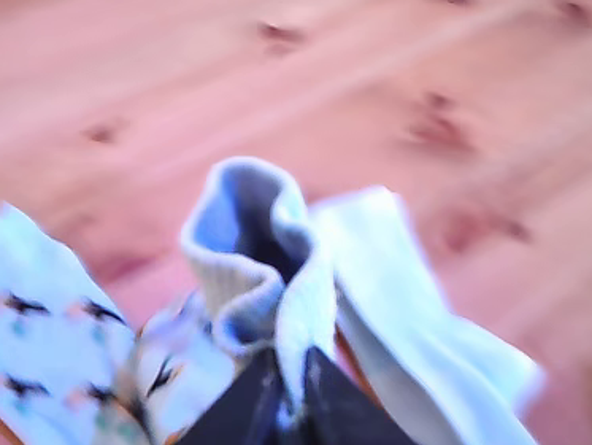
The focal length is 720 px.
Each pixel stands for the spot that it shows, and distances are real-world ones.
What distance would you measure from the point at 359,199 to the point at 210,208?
28.3cm

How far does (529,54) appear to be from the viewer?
0.568m

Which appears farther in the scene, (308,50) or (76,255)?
(308,50)

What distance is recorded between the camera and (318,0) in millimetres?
529

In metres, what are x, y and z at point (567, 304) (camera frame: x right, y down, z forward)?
(0.176, 0.053, 0.475)

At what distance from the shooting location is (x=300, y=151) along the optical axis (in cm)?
46.5

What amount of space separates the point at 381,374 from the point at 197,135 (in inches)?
7.19

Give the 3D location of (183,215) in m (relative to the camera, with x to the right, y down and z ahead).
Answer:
(-0.067, -0.004, 0.421)

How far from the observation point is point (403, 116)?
19.82 inches

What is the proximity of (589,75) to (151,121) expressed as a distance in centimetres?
35.2

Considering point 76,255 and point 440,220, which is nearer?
point 76,255

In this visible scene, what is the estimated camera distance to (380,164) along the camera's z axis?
18.87 inches

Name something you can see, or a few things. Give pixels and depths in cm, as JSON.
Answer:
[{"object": "cuff", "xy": [245, 236], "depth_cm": 16.4}]

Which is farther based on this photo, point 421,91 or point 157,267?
point 421,91

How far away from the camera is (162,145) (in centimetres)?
43.7

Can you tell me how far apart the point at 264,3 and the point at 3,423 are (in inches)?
12.82

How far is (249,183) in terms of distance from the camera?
0.516 feet

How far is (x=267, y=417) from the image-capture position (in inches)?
4.24
